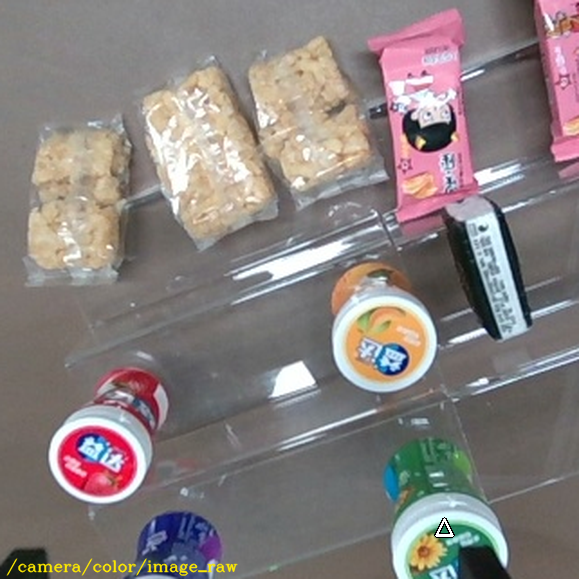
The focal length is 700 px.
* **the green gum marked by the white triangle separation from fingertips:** 19.5 centimetres.
